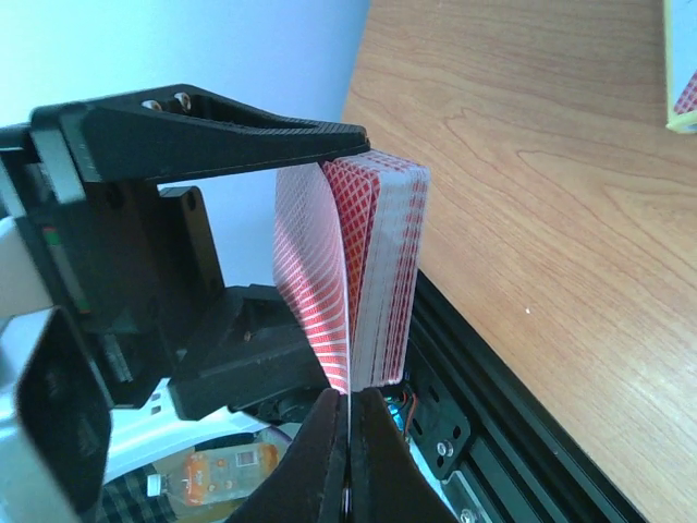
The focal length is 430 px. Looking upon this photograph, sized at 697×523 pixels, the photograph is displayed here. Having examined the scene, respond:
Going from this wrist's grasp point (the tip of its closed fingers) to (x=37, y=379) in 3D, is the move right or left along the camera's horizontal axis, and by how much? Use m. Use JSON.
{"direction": "left", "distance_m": 0.068}

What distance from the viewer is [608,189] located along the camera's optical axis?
223 mm

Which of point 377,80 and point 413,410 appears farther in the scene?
point 377,80

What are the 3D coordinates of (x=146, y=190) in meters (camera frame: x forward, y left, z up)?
(0.147, 0.070, 0.025)

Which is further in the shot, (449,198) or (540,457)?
(449,198)

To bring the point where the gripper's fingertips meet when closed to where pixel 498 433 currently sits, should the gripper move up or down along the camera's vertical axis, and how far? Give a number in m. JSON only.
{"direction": "down", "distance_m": 0.085}

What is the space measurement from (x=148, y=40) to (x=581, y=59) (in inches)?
16.15

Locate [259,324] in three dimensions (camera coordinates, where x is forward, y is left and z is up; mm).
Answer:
(182, 38, -27)

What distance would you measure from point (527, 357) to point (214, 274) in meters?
0.197

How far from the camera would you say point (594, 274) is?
0.229 meters

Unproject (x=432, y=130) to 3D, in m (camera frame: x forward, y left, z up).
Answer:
(0.356, -0.070, 0.109)

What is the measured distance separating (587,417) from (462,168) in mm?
187

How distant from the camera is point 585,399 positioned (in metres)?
0.232

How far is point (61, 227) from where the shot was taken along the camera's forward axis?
119mm

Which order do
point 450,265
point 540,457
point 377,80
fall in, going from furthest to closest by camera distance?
point 377,80
point 450,265
point 540,457

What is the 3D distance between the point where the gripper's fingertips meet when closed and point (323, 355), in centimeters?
3.8

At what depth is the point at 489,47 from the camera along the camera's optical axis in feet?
0.983

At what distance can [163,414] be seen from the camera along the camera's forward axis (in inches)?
12.46

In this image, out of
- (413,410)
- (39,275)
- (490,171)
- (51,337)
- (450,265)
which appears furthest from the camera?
(413,410)

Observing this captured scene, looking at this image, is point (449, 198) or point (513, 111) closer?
point (513, 111)

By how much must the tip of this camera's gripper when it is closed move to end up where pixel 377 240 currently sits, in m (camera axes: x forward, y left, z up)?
(0.011, -0.006, 0.039)

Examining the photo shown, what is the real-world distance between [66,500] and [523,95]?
0.972ft

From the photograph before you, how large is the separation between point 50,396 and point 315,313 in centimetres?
7.2

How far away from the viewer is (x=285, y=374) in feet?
0.509

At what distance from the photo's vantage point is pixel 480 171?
0.306 meters

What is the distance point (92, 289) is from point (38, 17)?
0.421m

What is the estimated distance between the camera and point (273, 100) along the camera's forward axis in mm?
516
